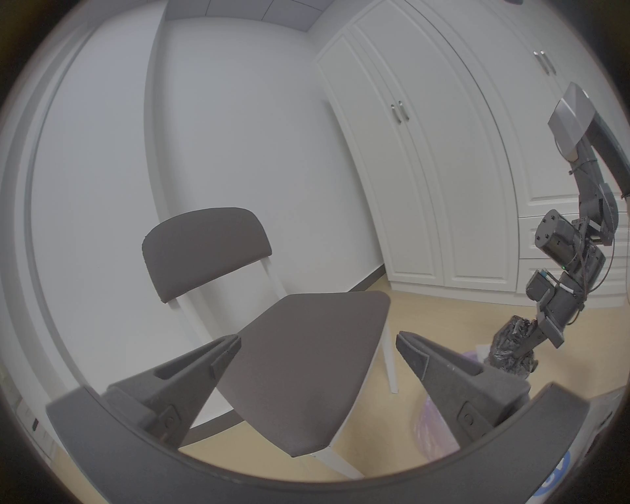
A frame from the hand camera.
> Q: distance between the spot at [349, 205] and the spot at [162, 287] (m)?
1.201
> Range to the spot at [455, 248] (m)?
0.705
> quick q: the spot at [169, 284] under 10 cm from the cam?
Nope
